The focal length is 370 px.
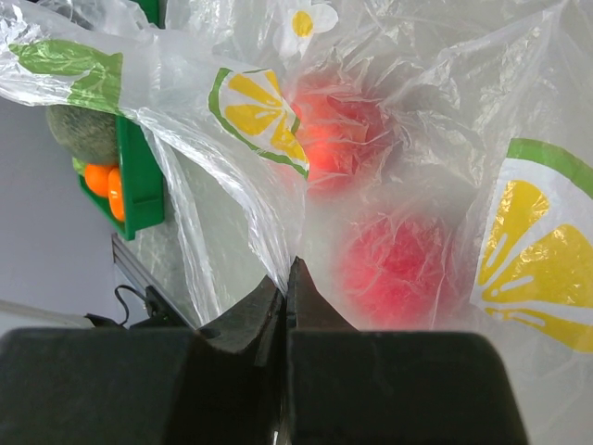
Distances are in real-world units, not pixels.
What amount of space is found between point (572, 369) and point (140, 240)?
667 mm

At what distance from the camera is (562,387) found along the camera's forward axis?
0.682 feet

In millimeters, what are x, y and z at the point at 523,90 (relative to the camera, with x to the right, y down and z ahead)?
(117, -69, 191)

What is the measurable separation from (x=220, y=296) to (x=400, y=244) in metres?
0.290

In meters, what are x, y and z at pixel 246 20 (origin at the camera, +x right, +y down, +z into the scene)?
(-0.053, -0.187, 0.338)

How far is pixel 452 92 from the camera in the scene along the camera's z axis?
21.8cm

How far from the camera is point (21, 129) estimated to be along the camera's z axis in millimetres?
619

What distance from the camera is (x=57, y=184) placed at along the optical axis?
2.265ft

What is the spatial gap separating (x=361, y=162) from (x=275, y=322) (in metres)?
0.211

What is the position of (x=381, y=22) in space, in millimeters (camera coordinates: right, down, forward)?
(52, -132, 241)

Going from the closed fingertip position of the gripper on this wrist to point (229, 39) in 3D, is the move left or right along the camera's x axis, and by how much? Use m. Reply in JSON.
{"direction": "left", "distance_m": 0.069}

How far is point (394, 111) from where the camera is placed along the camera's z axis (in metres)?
0.249

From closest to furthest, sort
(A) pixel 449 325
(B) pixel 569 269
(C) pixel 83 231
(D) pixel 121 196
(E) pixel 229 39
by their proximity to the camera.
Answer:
1. (B) pixel 569 269
2. (A) pixel 449 325
3. (E) pixel 229 39
4. (D) pixel 121 196
5. (C) pixel 83 231

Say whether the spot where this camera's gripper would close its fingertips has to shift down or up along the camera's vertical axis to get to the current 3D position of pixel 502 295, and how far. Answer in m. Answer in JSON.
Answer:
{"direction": "down", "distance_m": 0.027}

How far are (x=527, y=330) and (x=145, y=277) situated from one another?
2.187ft

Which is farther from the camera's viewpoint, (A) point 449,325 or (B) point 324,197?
(B) point 324,197

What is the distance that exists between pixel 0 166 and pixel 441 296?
0.733 metres

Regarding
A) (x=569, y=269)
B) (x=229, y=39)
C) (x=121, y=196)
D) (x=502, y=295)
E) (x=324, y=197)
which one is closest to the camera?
(x=569, y=269)

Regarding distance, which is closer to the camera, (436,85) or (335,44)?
(436,85)

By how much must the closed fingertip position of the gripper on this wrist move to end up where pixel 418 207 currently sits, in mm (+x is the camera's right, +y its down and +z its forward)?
(84, -28, 101)

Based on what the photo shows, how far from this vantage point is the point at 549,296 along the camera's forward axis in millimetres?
202

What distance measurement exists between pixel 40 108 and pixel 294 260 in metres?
0.697

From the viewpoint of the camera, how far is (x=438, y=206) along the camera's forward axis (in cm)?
23.9

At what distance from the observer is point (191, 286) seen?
0.548 m

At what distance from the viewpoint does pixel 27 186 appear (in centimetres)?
65.7

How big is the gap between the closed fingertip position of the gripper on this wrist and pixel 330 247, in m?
0.176

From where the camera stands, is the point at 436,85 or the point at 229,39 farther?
the point at 229,39
